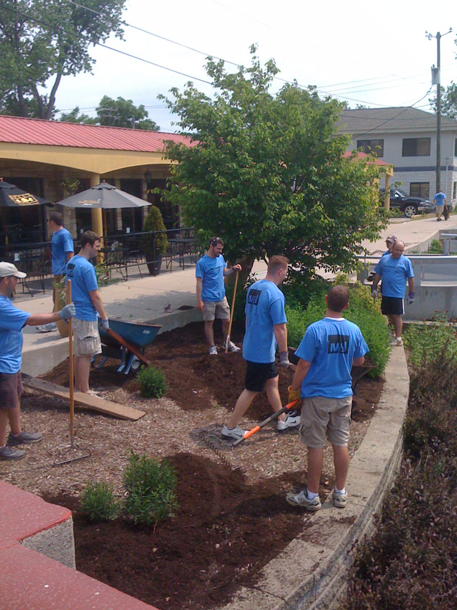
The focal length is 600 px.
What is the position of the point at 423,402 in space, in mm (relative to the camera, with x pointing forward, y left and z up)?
(6594, -2127, -1065)

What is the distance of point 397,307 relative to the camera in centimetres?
910

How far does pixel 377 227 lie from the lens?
9.85m

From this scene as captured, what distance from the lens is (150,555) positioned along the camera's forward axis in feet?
12.1

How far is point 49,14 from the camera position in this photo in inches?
1647

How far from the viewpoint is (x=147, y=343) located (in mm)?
6953

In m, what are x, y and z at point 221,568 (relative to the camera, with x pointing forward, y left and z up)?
(3.53, 0.04, -1.54)

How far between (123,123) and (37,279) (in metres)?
58.3

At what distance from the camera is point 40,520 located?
2.84m

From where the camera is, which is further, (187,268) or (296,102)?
(187,268)

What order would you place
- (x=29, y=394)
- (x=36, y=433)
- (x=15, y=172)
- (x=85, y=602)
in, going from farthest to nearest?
(x=15, y=172) > (x=29, y=394) > (x=36, y=433) > (x=85, y=602)

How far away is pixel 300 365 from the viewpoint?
14.1 feet

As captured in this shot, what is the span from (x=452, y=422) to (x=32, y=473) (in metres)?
4.05

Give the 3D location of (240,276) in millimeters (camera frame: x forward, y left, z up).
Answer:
(10258, -199, 475)

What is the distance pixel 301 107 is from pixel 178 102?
6.52 ft

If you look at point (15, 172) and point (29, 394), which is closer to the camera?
point (29, 394)

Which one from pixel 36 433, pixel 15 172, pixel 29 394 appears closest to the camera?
pixel 36 433

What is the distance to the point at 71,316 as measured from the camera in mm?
4977

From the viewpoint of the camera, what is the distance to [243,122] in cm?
959

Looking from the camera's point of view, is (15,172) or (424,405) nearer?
(424,405)

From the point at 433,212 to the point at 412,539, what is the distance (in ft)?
130

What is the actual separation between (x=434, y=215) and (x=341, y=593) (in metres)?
37.9

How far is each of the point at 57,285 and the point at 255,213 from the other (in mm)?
3019
